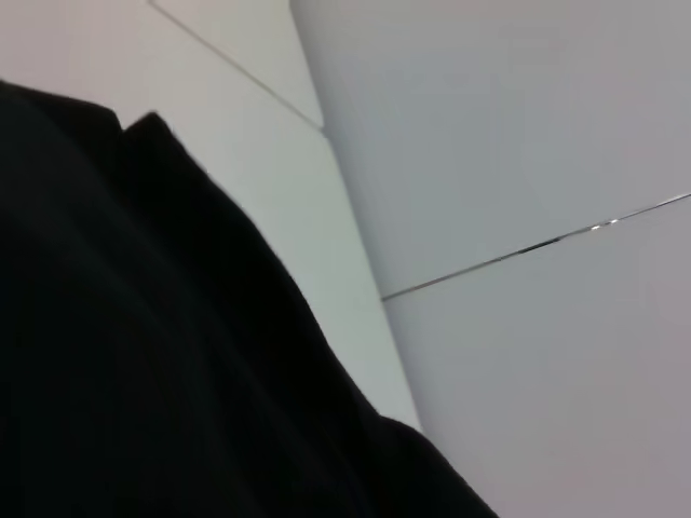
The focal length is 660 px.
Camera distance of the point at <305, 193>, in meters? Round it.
approximately 0.57 meters
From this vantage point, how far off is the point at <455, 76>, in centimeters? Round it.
approximately 67 centimeters
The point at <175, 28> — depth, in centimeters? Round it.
approximately 43 centimeters
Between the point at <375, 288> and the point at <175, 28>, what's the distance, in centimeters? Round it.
approximately 34 centimeters
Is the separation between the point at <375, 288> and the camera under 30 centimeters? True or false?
false
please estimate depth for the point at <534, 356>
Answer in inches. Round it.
approximately 26 inches
